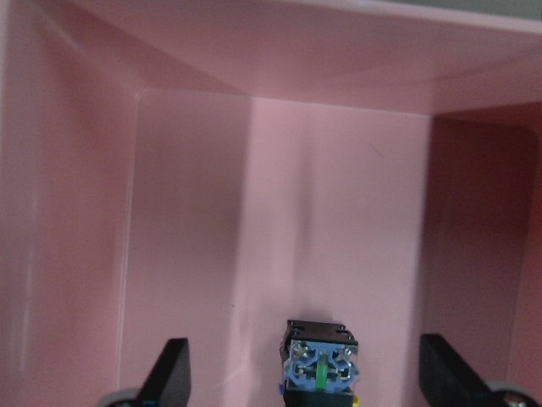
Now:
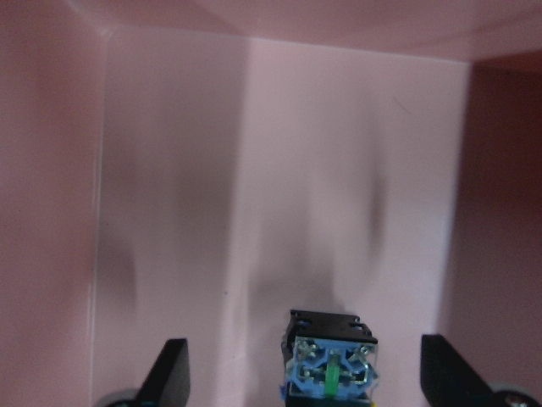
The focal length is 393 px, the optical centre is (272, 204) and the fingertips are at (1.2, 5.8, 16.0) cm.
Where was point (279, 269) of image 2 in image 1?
[278, 286]
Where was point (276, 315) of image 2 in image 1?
[275, 325]
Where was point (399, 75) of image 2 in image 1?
[375, 126]
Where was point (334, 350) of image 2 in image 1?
[323, 351]
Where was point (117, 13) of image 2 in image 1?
[147, 80]
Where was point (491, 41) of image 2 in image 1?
[449, 98]
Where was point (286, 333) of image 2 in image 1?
[284, 339]
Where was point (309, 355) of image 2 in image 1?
[302, 355]
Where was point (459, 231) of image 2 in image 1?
[427, 251]
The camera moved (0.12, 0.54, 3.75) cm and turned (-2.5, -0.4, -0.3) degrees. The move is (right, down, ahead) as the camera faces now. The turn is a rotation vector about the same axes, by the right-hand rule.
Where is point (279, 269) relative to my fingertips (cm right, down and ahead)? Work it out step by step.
Match in image 1: (278, 286)
Lens distortion: small
Without the rotation = (278, 286) rotated by (2.5, 0.4, 0.3) degrees = (280, 268)
Parallax in x = 280 - 279 = 1 px, too small to triangulate
Estimated depth ~ 17.9 cm
Right of the camera = (x - centre x) * depth / focal length = (279 - 272) * 17.9 / 393 = 0.3 cm
Down from the camera = (y - centre y) * depth / focal length = (269 - 204) * 17.9 / 393 = 3.0 cm
From the fingertips = (right, down, depth) - fingertips = (0.3, 3.0, 17.9) - (1.2, 5.8, 16.0) = (-0.9, -2.8, 1.9) cm
Between the fingers? no
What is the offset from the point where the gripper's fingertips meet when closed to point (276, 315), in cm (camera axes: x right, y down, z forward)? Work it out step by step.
Match in image 1: (275, 325)
Lens distortion: small
Without the rotation = (275, 325) rotated by (2.5, 0.4, 0.3) degrees = (277, 306)
Parallax in y = 306 - 315 = -9 px, too small to triangulate
Estimated depth ~ 18.2 cm
Right of the camera = (x - centre x) * depth / focal length = (276 - 272) * 18.2 / 393 = 0.2 cm
Down from the camera = (y - centre y) * depth / focal length = (315 - 204) * 18.2 / 393 = 5.1 cm
From the fingertips = (right, down, depth) - fingertips = (0.2, 5.1, 18.2) - (1.2, 5.8, 16.0) = (-1.0, -0.7, 2.2) cm
Between the fingers? no
